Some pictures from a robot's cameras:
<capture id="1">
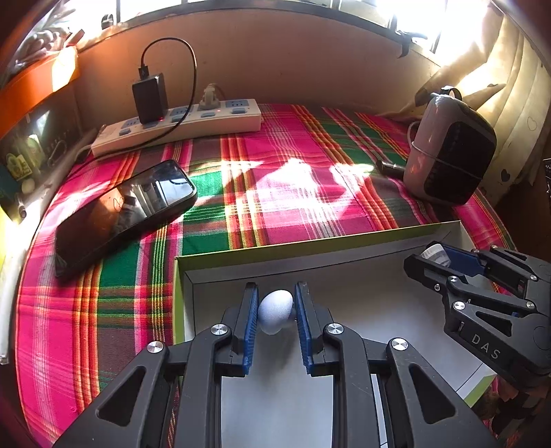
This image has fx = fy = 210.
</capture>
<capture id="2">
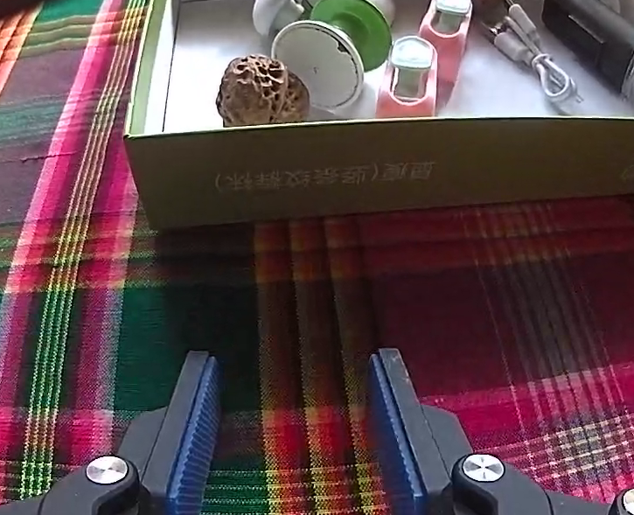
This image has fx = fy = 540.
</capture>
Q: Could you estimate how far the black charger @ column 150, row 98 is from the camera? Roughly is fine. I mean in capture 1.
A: About 8 inches.
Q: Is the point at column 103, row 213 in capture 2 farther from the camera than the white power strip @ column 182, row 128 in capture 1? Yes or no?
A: No.
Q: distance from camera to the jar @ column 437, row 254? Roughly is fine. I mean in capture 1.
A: About 5 inches.
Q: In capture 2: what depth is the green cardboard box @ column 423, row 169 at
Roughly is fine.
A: About 6 inches.
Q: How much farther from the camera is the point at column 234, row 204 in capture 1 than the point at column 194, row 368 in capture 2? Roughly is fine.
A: 3 inches.
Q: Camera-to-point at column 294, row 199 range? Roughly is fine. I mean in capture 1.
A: About 7 inches.
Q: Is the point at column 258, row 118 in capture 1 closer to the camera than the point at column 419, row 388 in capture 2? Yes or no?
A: No.
